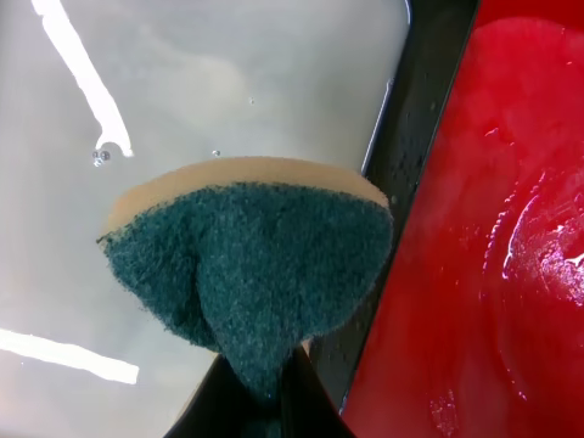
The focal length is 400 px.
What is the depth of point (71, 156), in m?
0.165
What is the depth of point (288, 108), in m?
0.163
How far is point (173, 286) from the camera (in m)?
0.077
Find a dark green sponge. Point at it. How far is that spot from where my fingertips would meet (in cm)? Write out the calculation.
Where the fingertips would meet: at (260, 360), depth ~ 9.5 cm
Dark green sponge: at (248, 260), depth ~ 7.4 cm
Forward = object depth - fingertip depth = 7.4 - 9.5 = -2.1 cm
Right of the fingertips ~ -0.2 cm
Down from the fingertips ~ -2.6 cm
Distance = sqrt(forward**2 + right**2 + down**2) = sqrt((-2.1)**2 + (-0.2)**2 + (-2.6)**2) = 3.3 cm
